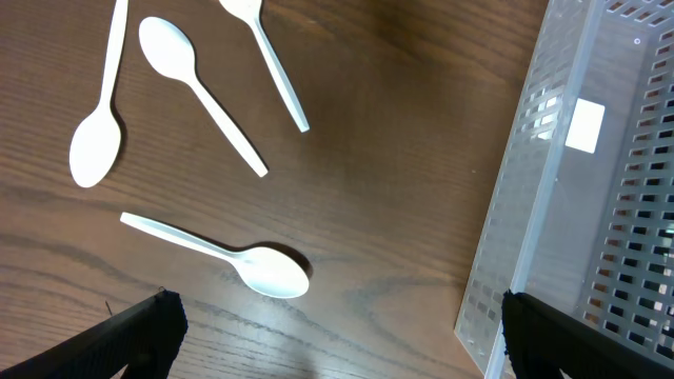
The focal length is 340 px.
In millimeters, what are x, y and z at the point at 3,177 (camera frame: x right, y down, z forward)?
(-275, -10, 277)

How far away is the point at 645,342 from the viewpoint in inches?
9.92

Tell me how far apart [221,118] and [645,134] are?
1.198 ft

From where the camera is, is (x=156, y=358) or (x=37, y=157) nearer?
(x=156, y=358)

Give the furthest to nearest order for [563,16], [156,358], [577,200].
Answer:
[577,200] > [563,16] > [156,358]

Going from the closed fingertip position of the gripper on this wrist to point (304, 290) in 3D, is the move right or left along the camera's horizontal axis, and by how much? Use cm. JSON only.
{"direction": "left", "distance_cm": 2.8}

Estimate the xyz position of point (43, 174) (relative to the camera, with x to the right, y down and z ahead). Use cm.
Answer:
(-24.4, -1.3, 27.9)

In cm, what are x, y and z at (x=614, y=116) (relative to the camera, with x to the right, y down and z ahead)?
(25.0, -6.7, 30.8)

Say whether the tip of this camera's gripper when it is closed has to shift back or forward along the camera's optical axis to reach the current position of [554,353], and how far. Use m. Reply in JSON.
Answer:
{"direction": "back", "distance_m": 0.023}

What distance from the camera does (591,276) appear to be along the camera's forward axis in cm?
30.3

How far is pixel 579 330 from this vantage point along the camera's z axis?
0.224 ft

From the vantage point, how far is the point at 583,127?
306 millimetres

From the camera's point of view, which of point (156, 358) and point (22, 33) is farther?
point (22, 33)

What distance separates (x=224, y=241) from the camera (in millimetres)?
287

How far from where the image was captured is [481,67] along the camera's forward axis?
0.303 meters

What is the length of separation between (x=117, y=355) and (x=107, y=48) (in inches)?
11.86

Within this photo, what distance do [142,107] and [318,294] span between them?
21.6 cm

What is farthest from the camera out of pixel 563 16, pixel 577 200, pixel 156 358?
pixel 577 200

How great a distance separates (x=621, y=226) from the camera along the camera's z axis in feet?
0.967

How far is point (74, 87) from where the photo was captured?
281 millimetres

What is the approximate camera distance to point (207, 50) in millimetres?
288

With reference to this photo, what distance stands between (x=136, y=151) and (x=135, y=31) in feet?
0.332

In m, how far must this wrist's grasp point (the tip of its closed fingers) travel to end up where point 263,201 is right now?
0.206

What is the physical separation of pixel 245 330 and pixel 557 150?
27.3 centimetres

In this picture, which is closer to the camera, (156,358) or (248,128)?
(156,358)

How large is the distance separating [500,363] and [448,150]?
16.8 centimetres

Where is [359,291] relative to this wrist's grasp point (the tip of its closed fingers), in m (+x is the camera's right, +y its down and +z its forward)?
(0.018, 0.053, 0.199)
